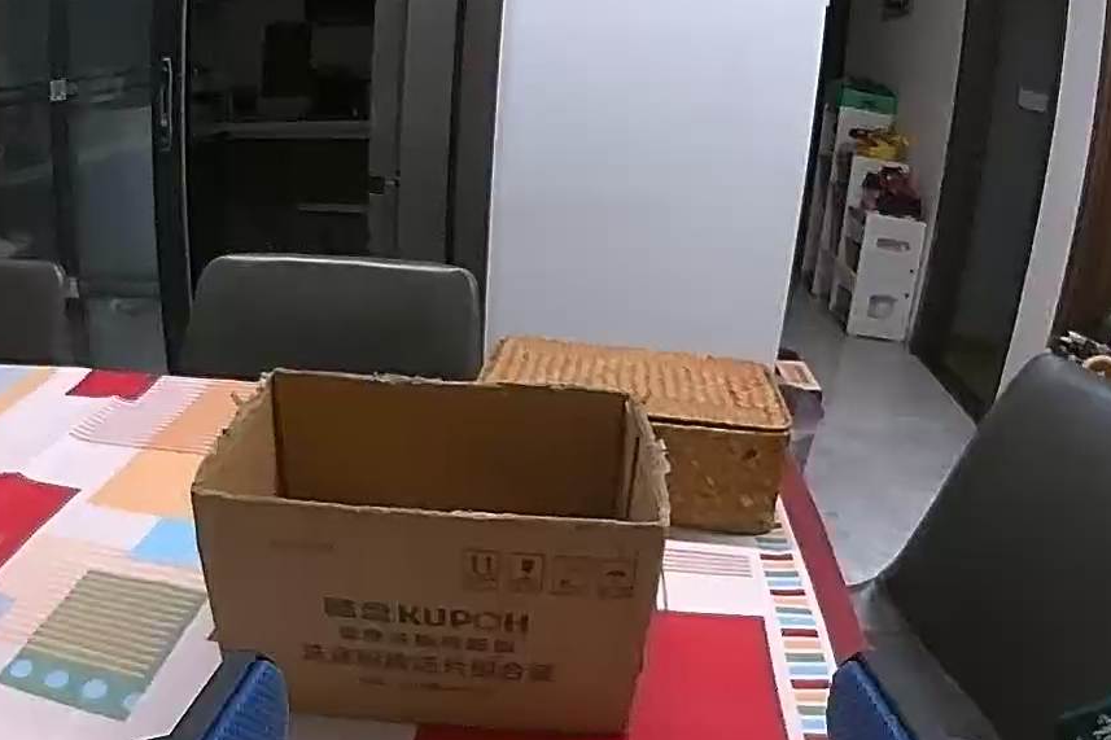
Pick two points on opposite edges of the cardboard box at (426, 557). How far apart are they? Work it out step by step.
True size: about 20.3 cm
Edge pixels: (415, 721), (439, 383)
Size in the image = sqrt((439 - 415)^2 + (721 - 383)^2) = 339 px
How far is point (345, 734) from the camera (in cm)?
41.6
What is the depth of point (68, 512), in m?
0.577
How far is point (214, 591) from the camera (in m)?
0.380
